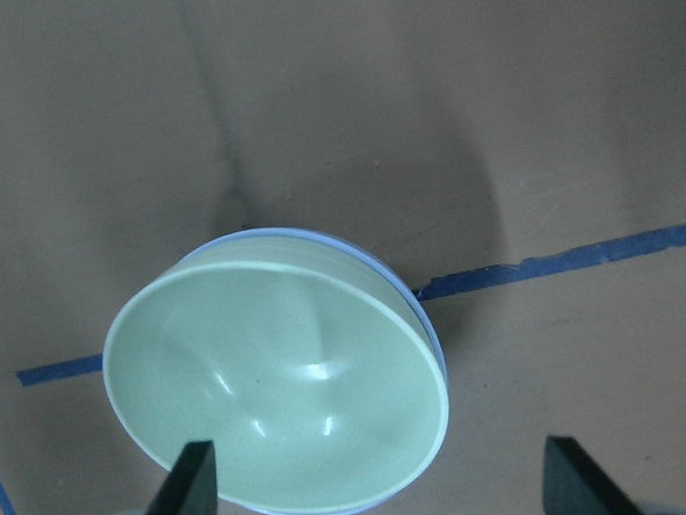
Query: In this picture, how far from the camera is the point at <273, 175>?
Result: 260 millimetres.
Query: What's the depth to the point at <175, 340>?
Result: 238 millimetres.
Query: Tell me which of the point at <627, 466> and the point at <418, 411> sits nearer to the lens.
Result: The point at <418, 411>.
